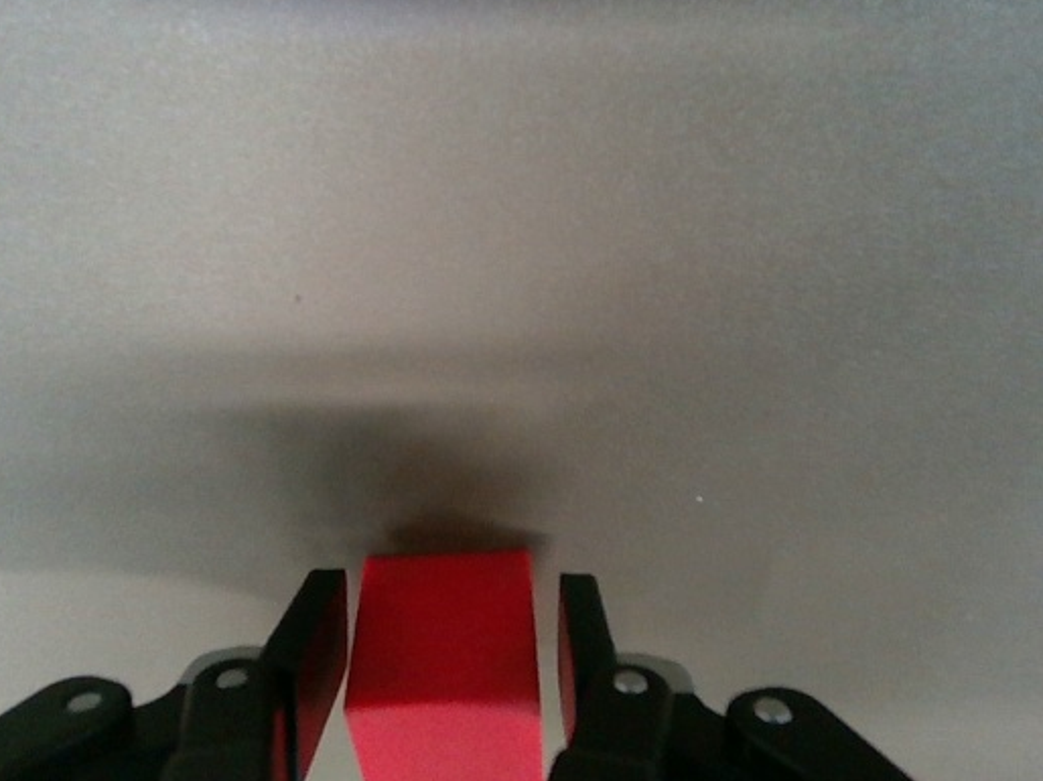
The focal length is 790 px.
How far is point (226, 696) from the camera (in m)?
0.111
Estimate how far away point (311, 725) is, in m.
0.134
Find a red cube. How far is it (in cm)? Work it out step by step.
Position in the image: (447, 670)
Edges: (348, 683), (538, 674)
Size in pixels = √((538 − 348)² + (683 − 674)²) = 190 px
Actual size ≈ 3.4 cm
Depth = focal length × actual size ÷ size in pixels = 790 × 3.4 ÷ 190 = 14.1 cm
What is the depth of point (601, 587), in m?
0.166
